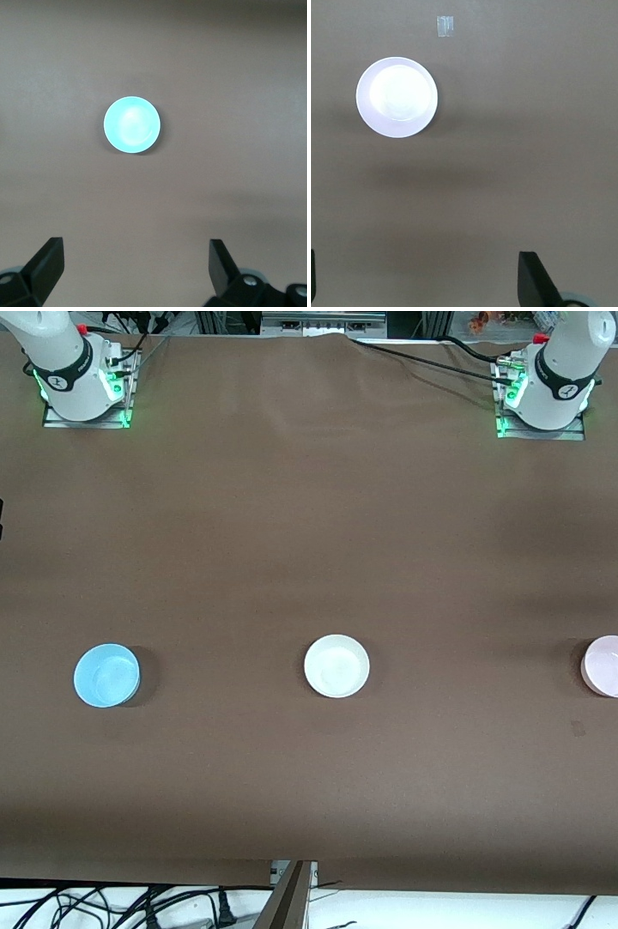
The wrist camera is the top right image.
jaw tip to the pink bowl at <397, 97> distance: 15.8 in
